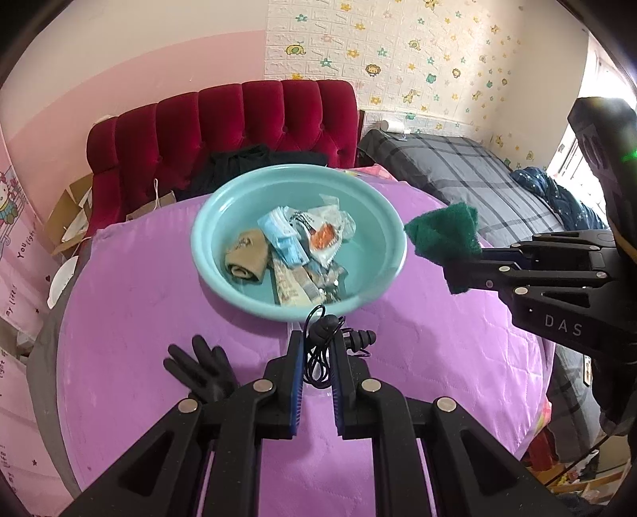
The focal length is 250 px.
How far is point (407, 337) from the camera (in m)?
0.311
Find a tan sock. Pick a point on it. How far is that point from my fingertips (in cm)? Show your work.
Where the fingertips would meet: pixel (313, 338), depth ~ 13.1 cm
Tan sock: pixel (247, 256), depth ~ 30.6 cm
Forward = object depth - fingertip depth = 30.6 - 13.1 = 17.5 cm
Right of the fingertips ~ -8.6 cm
Down from the fingertips ~ -5.9 cm
Distance = sqrt(forward**2 + right**2 + down**2) = sqrt(17.5**2 + (-8.6)**2 + (-5.9)**2) = 20.4 cm
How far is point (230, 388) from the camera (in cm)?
22.8
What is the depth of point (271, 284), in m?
0.343
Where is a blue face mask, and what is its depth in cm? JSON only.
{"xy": [280, 234], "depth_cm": 29.9}
